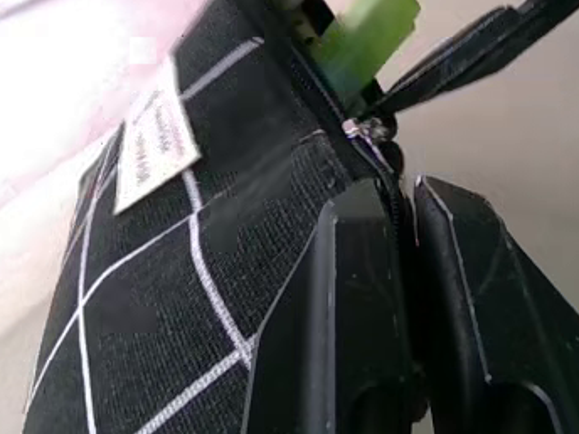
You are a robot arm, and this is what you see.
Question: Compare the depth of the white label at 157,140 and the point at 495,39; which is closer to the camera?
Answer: the white label at 157,140

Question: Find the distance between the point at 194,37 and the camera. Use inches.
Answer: 7.2 in

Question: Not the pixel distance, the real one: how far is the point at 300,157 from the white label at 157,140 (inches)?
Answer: 2.0 in

